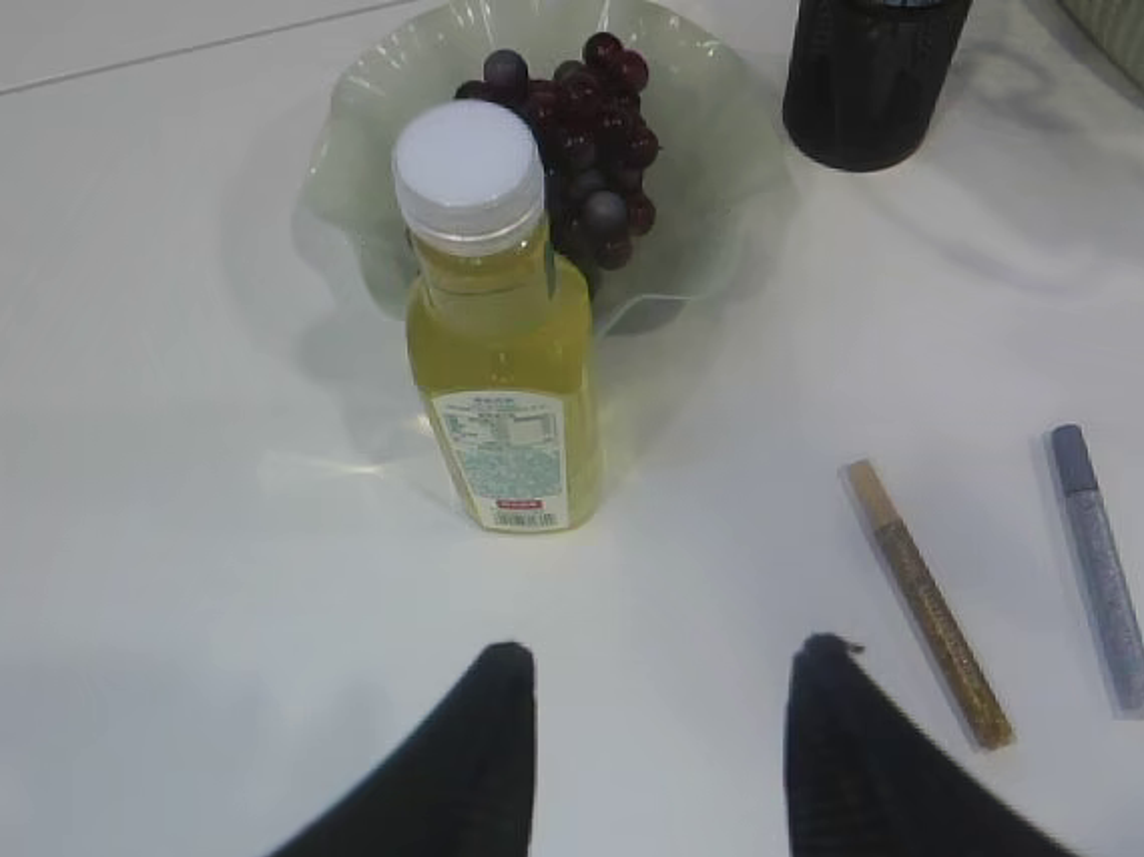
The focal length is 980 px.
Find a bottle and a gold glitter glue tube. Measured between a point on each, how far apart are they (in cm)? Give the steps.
Bottle: pixel (496, 316), depth ≈ 30.2 cm
Gold glitter glue tube: pixel (916, 583), depth ≈ 41.4 cm
Difference in the image plane ≈ 18.6 cm
Depth difference = 41.4 − 30.2 = 11.2 cm
Total distance = √(difference in the image plane² + depth difference²) = √(18.6² + 11.2²) = 21.7 cm
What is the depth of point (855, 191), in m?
0.522
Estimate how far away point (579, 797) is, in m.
0.385
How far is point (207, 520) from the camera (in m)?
0.435
